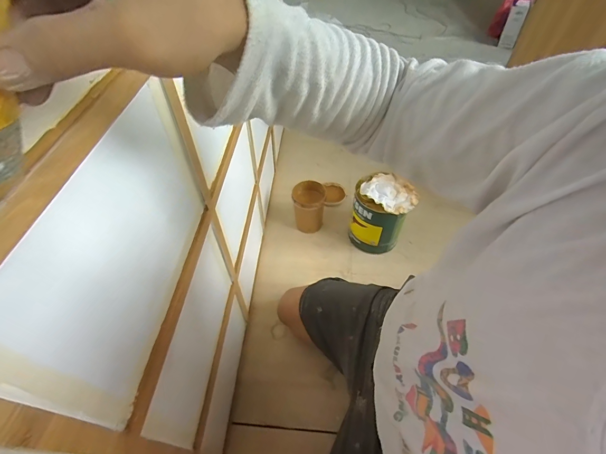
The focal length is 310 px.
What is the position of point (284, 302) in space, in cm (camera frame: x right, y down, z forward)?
(-4.7, 19.7, 81.0)

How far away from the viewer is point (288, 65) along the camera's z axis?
0.20 metres

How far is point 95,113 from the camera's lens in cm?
22.0

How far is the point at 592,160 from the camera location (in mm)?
171

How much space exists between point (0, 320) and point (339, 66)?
0.879 ft

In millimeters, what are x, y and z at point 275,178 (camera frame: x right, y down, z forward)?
(-102, -179, 1142)

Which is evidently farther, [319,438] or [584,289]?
[319,438]

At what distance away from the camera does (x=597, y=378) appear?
0.15 metres

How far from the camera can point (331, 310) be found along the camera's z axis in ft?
2.19

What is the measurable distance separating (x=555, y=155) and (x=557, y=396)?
0.444 feet

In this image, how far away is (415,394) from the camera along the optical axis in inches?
13.18

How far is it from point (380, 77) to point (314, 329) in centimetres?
53.7

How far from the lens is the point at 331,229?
41.76 inches

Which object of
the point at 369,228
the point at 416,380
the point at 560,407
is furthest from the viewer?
the point at 369,228

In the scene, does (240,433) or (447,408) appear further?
(240,433)

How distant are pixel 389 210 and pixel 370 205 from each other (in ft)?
0.17

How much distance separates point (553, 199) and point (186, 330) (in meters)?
0.42

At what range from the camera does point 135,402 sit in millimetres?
312

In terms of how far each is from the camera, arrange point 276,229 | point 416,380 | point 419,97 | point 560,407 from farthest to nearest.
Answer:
point 276,229 > point 416,380 > point 419,97 > point 560,407

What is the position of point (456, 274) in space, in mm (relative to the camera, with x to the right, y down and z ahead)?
(144, 45, 291)

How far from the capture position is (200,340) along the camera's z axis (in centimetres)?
47.0

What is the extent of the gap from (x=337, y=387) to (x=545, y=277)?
2.157 ft

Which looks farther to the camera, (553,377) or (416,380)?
(416,380)
